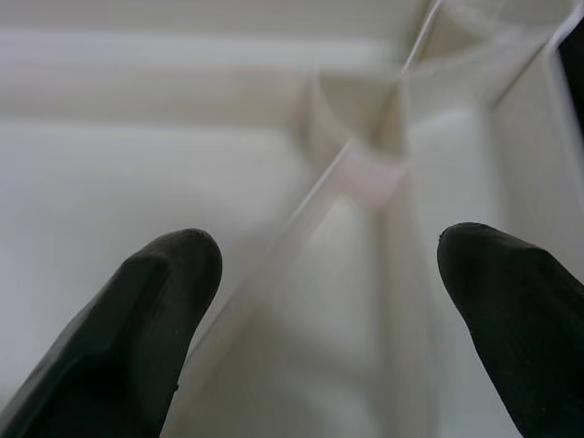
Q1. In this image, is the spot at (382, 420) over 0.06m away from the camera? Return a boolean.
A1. True

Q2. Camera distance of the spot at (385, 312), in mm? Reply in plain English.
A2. Along the camera's viewing axis, the spot at (385, 312) is 138mm out.

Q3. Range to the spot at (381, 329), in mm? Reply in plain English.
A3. Seen from the camera, the spot at (381, 329) lies at a depth of 135mm.

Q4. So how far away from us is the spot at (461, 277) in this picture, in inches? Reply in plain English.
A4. The camera sees the spot at (461, 277) at a depth of 3.6in.

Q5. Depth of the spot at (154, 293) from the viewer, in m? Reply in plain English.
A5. Along the camera's viewing axis, the spot at (154, 293) is 0.066m out.

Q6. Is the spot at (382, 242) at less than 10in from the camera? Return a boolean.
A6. True

